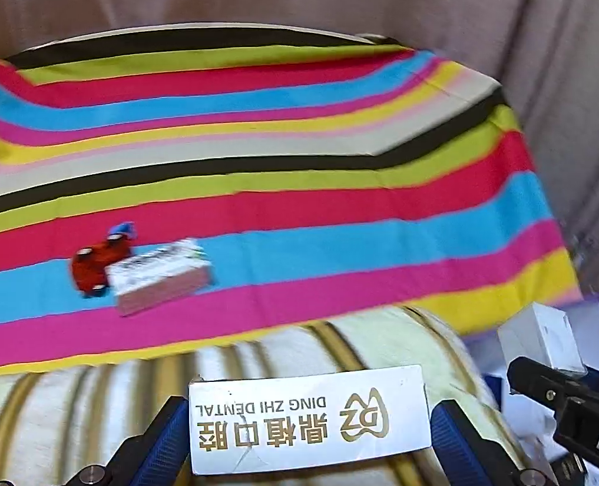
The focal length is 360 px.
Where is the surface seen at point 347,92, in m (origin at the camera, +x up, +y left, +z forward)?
(0.273, -0.082, 0.611)

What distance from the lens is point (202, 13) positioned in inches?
21.72

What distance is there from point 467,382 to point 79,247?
1.039 ft

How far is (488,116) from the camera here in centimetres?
43.7

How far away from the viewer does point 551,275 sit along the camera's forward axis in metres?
0.327

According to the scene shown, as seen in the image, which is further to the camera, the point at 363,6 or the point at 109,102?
the point at 363,6

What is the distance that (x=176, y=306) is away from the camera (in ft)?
0.816

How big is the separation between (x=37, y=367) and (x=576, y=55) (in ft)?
3.075

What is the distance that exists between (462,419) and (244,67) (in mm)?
657

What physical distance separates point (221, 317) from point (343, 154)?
1.006 ft

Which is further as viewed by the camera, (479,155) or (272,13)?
(272,13)

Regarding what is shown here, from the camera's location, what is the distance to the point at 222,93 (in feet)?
1.920

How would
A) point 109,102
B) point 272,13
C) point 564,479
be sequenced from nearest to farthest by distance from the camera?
point 564,479
point 109,102
point 272,13

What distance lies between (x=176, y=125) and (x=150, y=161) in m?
0.119

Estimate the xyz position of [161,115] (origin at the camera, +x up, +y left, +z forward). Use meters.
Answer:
(0.208, 0.214, 0.523)

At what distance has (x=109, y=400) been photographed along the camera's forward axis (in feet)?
0.429

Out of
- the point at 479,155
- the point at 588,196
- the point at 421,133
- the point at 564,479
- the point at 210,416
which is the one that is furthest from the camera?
the point at 588,196

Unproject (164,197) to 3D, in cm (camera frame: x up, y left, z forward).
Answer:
(4.9, 13.6, 35.2)

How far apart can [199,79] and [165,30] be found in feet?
0.399

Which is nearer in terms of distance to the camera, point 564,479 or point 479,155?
point 564,479

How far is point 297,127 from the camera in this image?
20.86 inches

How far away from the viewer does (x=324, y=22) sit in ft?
2.060

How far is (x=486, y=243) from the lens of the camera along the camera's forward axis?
0.357m
